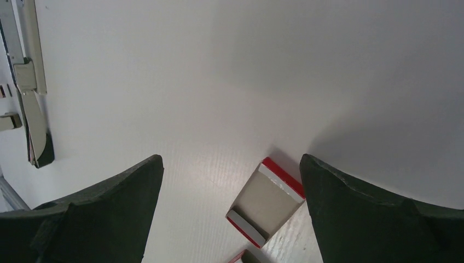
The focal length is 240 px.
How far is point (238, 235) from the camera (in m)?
0.209
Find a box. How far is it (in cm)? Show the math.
Pixel: (270, 199)
Edge pixels: (244, 186), (285, 221)
Apparent size = sqrt((285 - 244)^2 + (221 - 186)^2) = 54 px
Actual size: about 4.0 cm
Depth = focal length * actual size / apparent size = 240 * 4.0 / 54 = 17.8 cm
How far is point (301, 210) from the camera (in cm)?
16.7
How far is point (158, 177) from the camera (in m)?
0.141
